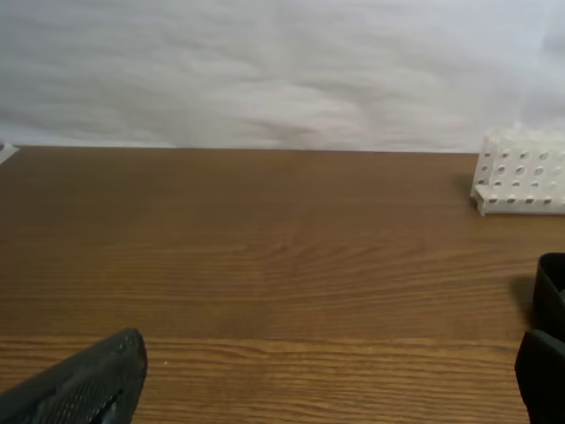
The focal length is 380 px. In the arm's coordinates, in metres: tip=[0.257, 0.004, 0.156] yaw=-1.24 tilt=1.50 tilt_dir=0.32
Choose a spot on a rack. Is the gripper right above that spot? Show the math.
Rack: at (560, 178)
Where the gripper would land: below the image
Offset right in the image ≈ 0.253 m
Offset up in the image ≈ 0.353 m
Image right, in the arm's axes = (cos(yaw), sin(yaw)) = (cos(-1.24), sin(-1.24)) = (0.325, -0.946)
Image up, in the arm's axes = (-sin(yaw), cos(yaw)) = (0.946, 0.325)
Move = offset right × image right + offset up × image up = 0.253 × (0.325, -0.946) + 0.353 × (0.946, 0.325) = (0.416, -0.125) m
New position = tip + move = (0.257, 0.004) + (0.416, -0.125) = (0.673, -0.121) m
Length of the move = √(0.416² + (-0.125)²) = 0.434 m
Lined up (within 0.02 m)? 0.434 ≥ 0.02, so no
